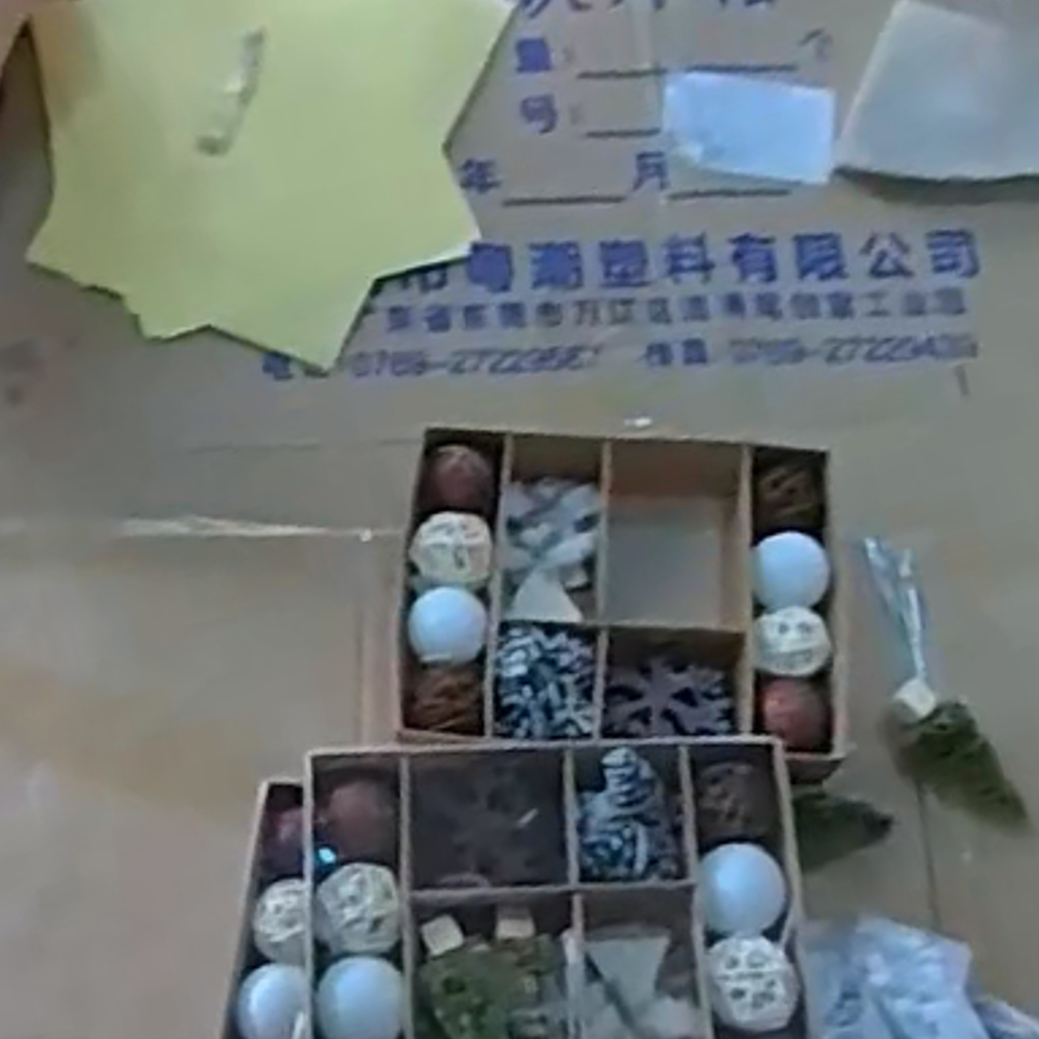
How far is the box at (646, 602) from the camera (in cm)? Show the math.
Edge pixels: (400, 597), (840, 597)
True size ≈ 21.6 cm
Size in pixels = 840 - 400 = 440 px
Focal length ≈ 1550 px
Distance from the camera = focal length × true size / size in pixels = 1550 × 21.6 / 440 = 76.1 cm
